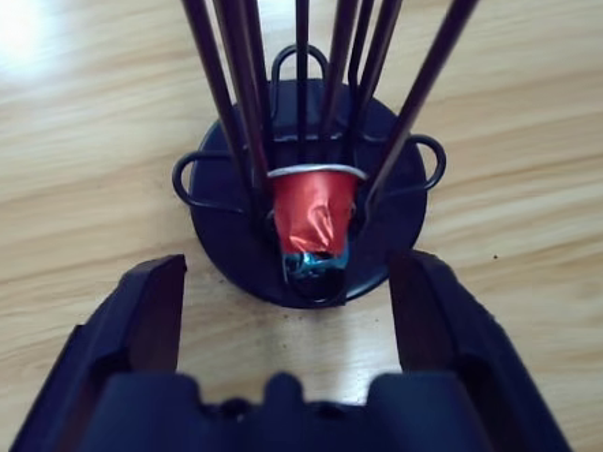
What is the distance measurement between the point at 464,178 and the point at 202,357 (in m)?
0.15

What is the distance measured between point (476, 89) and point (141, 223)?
18.0cm

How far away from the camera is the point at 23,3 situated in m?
0.23

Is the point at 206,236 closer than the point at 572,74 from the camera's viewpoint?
Yes

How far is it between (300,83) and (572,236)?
0.14 m

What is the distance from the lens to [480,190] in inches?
8.01

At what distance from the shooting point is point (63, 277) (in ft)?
0.61

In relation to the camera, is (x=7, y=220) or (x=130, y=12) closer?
(x=7, y=220)

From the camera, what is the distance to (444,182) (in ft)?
0.67

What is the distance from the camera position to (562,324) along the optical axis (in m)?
0.19

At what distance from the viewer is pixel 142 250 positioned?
191mm

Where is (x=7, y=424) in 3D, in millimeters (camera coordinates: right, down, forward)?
(-134, 89, 167)

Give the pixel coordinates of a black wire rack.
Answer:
(304, 193)

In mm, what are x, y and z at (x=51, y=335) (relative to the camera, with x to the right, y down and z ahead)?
(-117, 50, 179)

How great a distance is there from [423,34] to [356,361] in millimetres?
170

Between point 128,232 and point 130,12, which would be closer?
point 128,232

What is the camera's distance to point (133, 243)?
192 mm

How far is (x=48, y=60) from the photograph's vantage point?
218 mm
